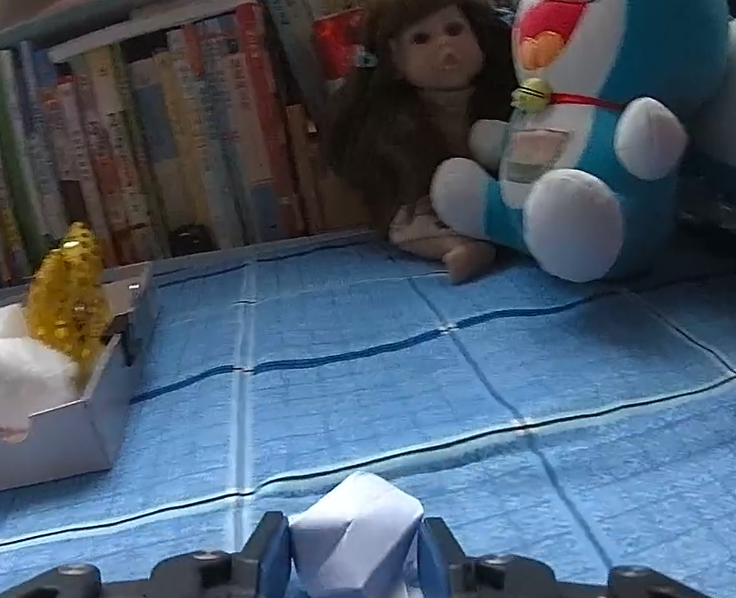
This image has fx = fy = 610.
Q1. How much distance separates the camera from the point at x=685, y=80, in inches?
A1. It's about 11.9 inches away.

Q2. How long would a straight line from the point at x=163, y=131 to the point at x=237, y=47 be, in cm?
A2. Estimated: 11.0 centimetres.

